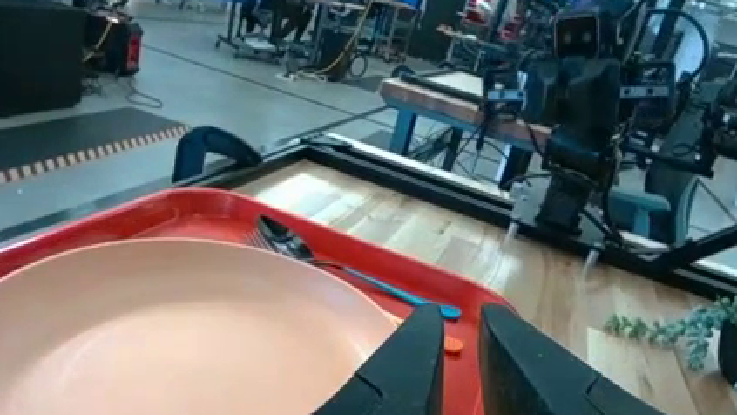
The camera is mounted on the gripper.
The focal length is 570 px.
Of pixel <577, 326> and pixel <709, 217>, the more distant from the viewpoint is pixel <709, 217>.
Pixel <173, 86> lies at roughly 4.19 meters from the camera.
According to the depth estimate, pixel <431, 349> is 0.08 meters from the camera.
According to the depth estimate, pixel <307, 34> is 5.40 meters from the camera.
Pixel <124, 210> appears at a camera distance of 0.49 meters.
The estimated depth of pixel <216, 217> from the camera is 0.57 meters.
